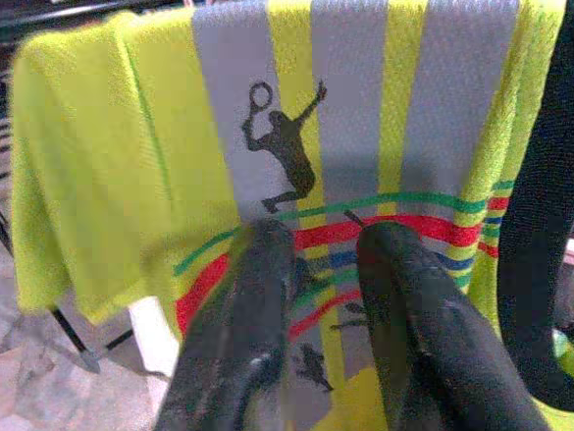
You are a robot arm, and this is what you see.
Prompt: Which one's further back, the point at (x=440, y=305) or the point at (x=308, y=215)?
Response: The point at (x=308, y=215).

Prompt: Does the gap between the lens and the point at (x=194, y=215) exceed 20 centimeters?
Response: No.

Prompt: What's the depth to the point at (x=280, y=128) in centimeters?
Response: 10.6 centimeters.

